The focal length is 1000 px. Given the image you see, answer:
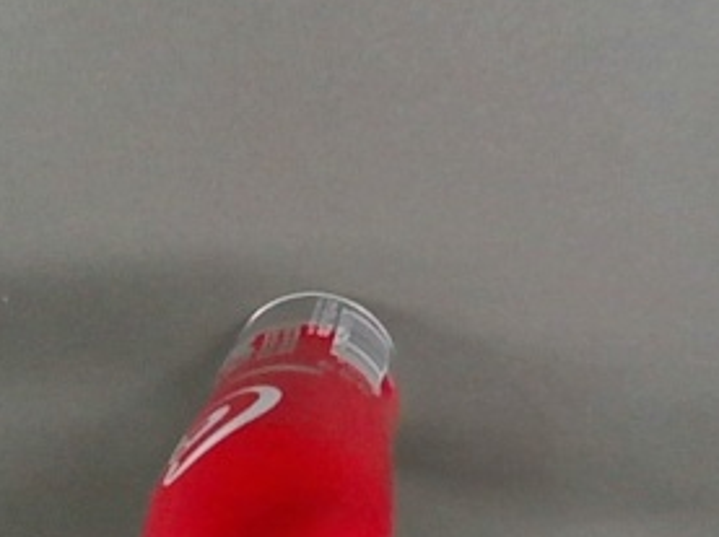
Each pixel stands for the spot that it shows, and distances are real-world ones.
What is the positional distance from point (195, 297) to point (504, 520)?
0.121 m

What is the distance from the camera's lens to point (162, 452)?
31.8cm

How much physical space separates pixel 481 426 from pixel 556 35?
4.80 inches

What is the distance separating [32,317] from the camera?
12.20 inches

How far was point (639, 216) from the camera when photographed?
297 millimetres

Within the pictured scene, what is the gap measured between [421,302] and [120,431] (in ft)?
0.337

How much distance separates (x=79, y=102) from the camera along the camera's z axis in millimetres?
295

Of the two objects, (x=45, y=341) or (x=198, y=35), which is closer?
(x=198, y=35)

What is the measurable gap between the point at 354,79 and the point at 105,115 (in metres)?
0.074

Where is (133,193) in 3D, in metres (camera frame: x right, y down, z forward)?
(-0.067, -0.022, 0.300)

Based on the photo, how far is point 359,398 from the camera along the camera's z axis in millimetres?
233

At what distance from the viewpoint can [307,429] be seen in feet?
0.645

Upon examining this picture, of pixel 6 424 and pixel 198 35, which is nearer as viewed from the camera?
pixel 198 35

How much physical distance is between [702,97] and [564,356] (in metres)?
0.088

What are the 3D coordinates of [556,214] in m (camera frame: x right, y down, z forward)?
(0.059, -0.016, 0.298)

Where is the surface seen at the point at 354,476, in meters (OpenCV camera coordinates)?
(-0.001, 0.040, 0.194)

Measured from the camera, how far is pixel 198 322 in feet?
1.013

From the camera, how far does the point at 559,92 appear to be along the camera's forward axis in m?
0.290

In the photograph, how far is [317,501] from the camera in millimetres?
183

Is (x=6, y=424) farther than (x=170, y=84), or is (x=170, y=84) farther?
(x=6, y=424)

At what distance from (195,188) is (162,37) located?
0.146 feet
